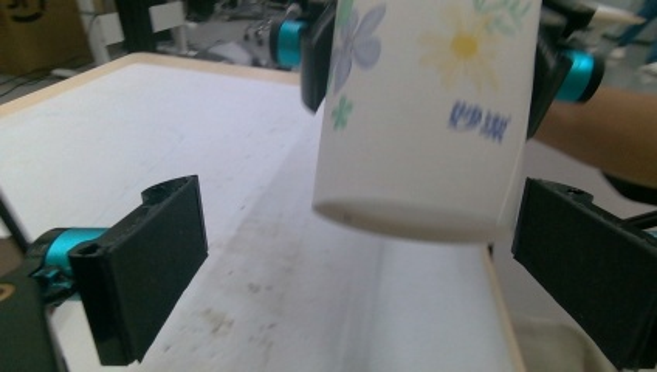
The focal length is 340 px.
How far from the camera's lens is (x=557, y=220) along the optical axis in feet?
0.27

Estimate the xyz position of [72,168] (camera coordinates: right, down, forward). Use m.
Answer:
(-0.237, -0.016, 0.308)

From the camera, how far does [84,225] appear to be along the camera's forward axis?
9.94 inches

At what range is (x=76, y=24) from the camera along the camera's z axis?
209.5 centimetres

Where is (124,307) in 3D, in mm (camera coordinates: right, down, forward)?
(-37, 22, 60)

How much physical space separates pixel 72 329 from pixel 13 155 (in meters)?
0.23

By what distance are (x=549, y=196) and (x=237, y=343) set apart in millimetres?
175

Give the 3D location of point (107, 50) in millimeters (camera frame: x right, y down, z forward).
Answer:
(-1275, -781, 1922)

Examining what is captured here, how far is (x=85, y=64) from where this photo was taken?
220.7 centimetres

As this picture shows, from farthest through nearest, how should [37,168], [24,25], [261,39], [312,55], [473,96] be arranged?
[261,39] → [24,25] → [37,168] → [312,55] → [473,96]

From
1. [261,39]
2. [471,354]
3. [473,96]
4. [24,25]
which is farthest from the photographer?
[261,39]

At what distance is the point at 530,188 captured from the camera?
9.1cm

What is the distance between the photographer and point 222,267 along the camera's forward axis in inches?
9.19

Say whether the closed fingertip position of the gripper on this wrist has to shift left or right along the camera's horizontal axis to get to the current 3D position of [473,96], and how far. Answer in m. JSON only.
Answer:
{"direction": "right", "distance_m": 0.025}

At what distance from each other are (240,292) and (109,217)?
0.13 metres

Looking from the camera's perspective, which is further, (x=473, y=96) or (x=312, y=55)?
(x=312, y=55)

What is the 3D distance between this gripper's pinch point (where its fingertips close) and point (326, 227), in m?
0.17

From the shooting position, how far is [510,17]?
3.20 inches

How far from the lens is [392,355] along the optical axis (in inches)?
7.65

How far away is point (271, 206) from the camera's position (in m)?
0.29

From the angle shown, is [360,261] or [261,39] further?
[261,39]

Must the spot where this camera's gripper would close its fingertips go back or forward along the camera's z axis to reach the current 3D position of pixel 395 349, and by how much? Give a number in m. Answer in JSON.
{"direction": "forward", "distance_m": 0.084}

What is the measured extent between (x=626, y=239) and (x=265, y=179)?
285 mm

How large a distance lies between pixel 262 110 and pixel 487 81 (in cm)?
39.6

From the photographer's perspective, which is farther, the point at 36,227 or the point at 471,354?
the point at 36,227

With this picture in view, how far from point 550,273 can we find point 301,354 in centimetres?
14.8

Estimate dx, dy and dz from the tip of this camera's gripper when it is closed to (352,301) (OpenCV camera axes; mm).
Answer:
(6, 69, 108)
